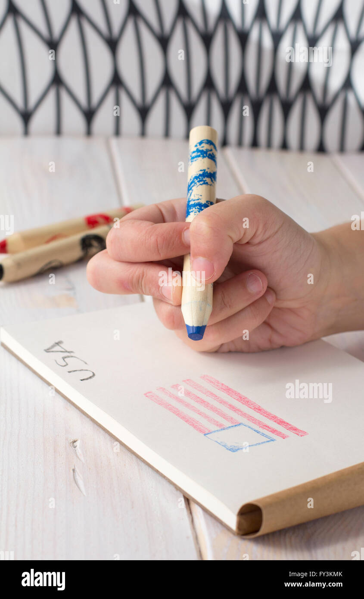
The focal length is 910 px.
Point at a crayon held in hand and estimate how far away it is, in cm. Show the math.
Position in the image: (195, 205)
Edge pixels: (193, 339), (204, 126)
Apparent span = sqrt((204 - 193)^2 + (339 - 126)^2) = 213 px
Real span: about 11.0 cm
Depth = focal length * real span / apparent span = 910 * 11.0 / 213 = 47.0 cm
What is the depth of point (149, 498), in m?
0.39
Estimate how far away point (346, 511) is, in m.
0.38
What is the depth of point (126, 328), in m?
0.50
